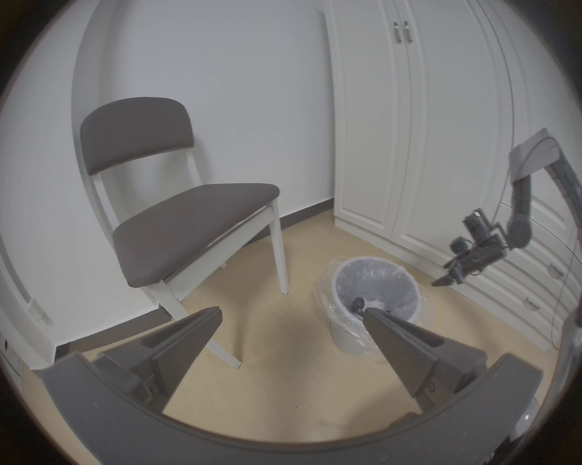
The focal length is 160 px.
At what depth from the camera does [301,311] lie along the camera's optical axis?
0.554 metres

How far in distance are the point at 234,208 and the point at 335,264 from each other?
0.299m

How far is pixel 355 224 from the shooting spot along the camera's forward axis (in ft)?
2.975

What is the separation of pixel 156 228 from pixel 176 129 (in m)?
0.411

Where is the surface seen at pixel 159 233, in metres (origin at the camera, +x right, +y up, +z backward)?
(-0.236, -0.002, -0.230)

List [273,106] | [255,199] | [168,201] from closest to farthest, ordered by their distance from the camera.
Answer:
[255,199], [168,201], [273,106]

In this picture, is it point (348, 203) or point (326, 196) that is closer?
point (348, 203)

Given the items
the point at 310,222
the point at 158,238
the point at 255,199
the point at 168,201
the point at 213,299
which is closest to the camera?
the point at 158,238

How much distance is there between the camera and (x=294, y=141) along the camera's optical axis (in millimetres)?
856

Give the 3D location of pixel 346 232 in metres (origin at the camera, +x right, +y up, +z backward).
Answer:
(0.365, -0.003, -0.985)

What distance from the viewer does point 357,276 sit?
0.435 m

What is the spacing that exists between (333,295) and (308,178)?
34.12 inches

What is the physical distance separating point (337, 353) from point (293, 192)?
2.925ft

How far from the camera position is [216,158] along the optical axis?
2.149ft

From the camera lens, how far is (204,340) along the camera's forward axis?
7.2 cm

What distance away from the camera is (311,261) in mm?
786

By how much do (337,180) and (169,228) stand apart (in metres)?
0.863

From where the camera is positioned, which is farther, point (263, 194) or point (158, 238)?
point (263, 194)

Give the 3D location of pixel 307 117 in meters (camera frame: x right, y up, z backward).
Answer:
(0.103, 0.709, -0.834)

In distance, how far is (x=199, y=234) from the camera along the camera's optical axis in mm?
218

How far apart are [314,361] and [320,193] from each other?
104.2cm

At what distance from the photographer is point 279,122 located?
29.73 inches

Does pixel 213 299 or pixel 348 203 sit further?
pixel 348 203
